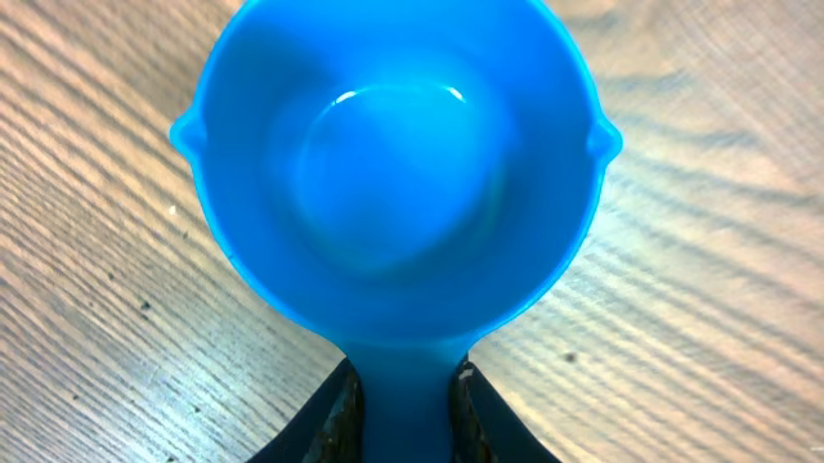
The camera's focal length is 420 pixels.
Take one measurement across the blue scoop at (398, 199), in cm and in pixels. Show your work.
Real span ≈ 8.7 cm
Opposite edges: (201, 79), (547, 290)
Apparent span = √((547 − 201)² + (290 − 79)²) = 405 px
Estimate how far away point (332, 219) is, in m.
0.13
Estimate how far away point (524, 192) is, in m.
0.12
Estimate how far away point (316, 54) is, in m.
0.11
